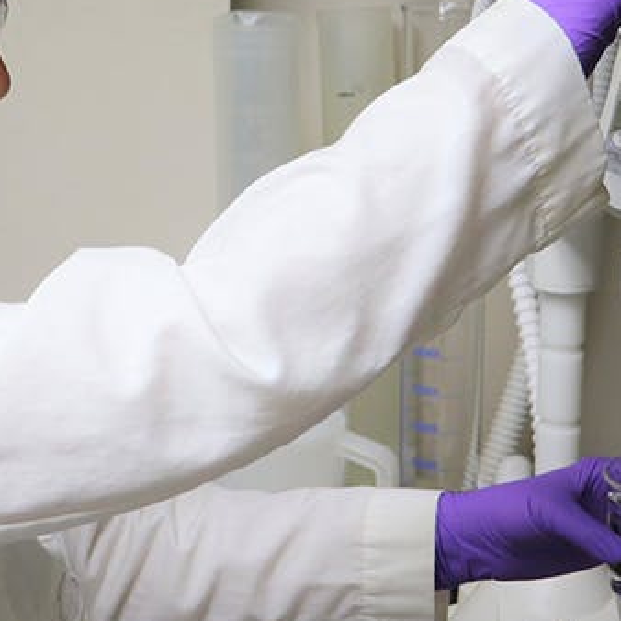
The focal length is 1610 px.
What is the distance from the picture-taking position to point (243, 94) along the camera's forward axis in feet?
5.83

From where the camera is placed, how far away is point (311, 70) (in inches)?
72.6

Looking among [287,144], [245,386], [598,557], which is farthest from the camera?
[287,144]

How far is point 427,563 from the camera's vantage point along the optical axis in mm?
1306

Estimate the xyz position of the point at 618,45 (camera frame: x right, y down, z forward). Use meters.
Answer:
(0.23, -0.20, 1.19)

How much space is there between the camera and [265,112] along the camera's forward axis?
70.2 inches

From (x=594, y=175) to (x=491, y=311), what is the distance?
956mm

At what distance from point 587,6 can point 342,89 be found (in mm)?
868

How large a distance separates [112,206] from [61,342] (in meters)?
0.97

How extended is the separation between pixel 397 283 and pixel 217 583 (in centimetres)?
49

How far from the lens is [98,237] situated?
73.2 inches

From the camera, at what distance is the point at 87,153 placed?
1.83 m

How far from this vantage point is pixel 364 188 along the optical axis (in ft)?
2.96

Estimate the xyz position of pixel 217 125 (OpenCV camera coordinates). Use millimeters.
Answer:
(-105, -210, 1818)

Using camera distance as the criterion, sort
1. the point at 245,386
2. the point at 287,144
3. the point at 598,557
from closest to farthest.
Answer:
the point at 245,386, the point at 598,557, the point at 287,144

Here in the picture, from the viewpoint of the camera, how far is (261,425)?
0.89 metres

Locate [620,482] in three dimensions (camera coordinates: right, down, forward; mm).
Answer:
(240, 133, 1275)

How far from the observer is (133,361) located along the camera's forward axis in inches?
35.0

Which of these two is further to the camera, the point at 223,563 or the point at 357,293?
the point at 223,563

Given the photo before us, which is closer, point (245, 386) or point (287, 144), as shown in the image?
point (245, 386)

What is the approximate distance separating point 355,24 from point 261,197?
89 centimetres

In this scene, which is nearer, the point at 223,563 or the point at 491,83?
the point at 491,83

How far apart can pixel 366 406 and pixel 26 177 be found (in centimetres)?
47
